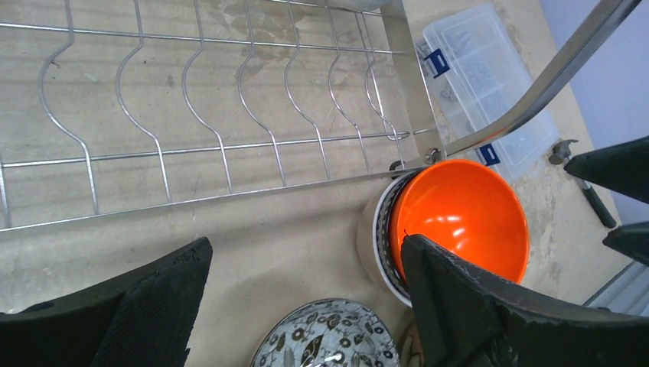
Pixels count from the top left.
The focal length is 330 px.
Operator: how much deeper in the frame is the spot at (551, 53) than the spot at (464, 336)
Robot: 18.2 inches
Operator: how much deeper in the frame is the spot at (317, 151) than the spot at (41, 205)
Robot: 4.0 inches
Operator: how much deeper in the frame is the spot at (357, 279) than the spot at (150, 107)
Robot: 2.0 inches
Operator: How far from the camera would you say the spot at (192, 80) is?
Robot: 10.7 inches
